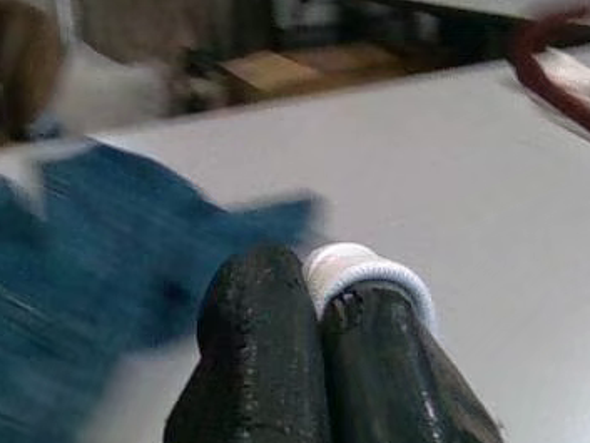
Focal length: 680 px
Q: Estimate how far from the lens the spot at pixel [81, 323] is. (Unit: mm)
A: 303 mm
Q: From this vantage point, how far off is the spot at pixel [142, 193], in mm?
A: 393 mm
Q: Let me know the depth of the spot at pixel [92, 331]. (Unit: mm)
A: 300 mm
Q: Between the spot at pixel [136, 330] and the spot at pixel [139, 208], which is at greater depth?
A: the spot at pixel [139, 208]
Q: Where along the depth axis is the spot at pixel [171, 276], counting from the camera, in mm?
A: 358 mm
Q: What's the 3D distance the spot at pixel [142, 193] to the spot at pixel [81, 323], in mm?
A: 110 mm
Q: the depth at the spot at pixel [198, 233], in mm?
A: 400 mm
